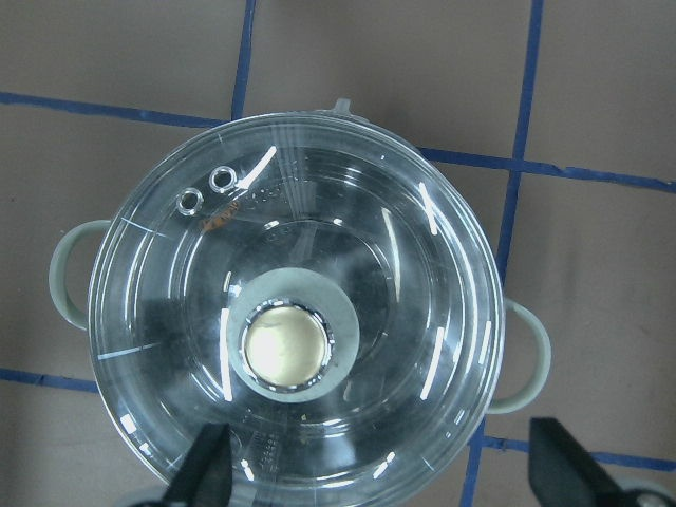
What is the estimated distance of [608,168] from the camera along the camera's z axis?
15.84 inches

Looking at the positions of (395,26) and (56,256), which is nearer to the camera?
(56,256)

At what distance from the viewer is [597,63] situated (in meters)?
0.398

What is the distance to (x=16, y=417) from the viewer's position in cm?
41.9

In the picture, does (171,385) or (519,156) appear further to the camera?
(519,156)

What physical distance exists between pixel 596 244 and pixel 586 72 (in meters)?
0.141

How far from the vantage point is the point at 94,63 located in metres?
0.401

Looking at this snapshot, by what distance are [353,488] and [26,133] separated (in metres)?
0.377

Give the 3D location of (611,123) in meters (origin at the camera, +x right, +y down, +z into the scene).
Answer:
(0.221, -0.107, 0.400)

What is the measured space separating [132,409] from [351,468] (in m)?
0.132

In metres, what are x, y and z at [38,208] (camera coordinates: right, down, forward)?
(-0.252, -0.038, 0.409)

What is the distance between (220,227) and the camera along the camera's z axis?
29.7 cm

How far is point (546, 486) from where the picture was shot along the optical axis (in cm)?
13.3

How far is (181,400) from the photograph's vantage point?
296 mm

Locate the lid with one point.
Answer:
(402, 243)

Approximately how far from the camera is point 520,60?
39.7 cm

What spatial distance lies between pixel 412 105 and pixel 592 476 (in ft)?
1.103

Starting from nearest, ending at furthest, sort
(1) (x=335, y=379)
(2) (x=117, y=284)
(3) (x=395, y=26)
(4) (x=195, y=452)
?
1. (4) (x=195, y=452)
2. (1) (x=335, y=379)
3. (2) (x=117, y=284)
4. (3) (x=395, y=26)
